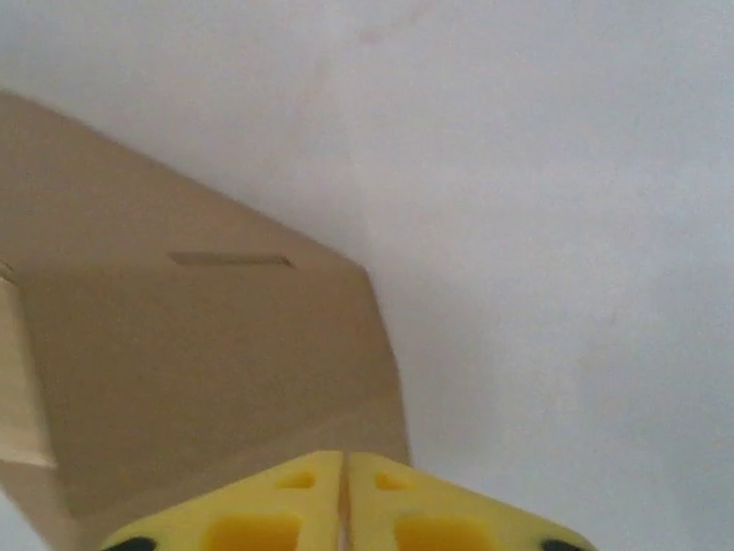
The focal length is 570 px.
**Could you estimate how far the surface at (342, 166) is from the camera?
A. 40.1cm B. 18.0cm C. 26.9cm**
C

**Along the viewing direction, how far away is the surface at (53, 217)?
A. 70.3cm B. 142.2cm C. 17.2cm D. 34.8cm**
C

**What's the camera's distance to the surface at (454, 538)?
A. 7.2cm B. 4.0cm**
A

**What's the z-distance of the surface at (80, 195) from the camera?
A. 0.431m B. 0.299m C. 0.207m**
C

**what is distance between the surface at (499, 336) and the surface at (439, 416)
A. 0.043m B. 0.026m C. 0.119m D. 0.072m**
A

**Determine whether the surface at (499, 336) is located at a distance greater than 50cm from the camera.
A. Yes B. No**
B

